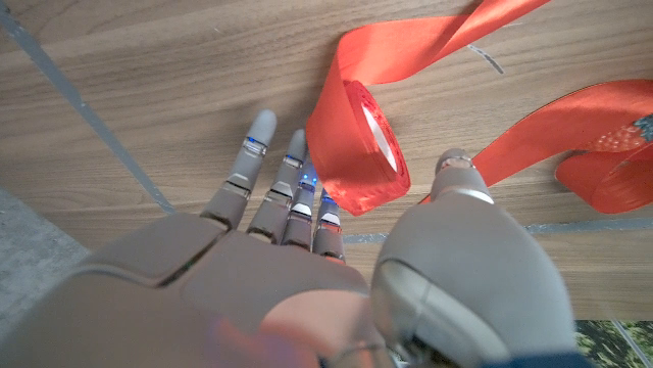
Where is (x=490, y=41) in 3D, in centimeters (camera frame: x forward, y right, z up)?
(16.6, 11.6, 10.1)

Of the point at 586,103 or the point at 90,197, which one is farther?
the point at 90,197

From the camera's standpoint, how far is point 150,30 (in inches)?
7.00

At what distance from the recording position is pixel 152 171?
272 mm

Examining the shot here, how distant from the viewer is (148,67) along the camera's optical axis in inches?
7.72

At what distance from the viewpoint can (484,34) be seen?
162 millimetres

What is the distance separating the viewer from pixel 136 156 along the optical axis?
26.0cm

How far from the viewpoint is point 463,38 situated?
6.42 inches

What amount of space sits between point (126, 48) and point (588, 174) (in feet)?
1.349

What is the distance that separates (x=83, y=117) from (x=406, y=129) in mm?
325

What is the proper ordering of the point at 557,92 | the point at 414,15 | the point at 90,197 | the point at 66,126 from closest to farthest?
1. the point at 414,15
2. the point at 557,92
3. the point at 66,126
4. the point at 90,197

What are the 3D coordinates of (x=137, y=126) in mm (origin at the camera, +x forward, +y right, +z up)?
(234, -200, 62)

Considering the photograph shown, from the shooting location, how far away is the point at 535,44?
0.540ft

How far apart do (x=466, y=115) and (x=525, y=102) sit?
0.045 m

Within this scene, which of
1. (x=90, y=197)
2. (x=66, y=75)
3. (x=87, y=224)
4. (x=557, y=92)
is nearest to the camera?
(x=557, y=92)

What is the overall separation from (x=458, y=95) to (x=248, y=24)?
6.91 inches

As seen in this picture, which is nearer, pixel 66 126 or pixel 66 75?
pixel 66 75

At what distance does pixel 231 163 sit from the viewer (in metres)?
0.255

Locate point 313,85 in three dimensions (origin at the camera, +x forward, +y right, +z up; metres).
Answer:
(0.195, -0.015, 0.084)

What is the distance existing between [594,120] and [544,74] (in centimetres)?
6.1

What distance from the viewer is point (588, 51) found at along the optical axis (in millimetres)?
165

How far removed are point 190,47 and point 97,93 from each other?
11.4 centimetres

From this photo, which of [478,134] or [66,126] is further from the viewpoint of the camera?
[66,126]
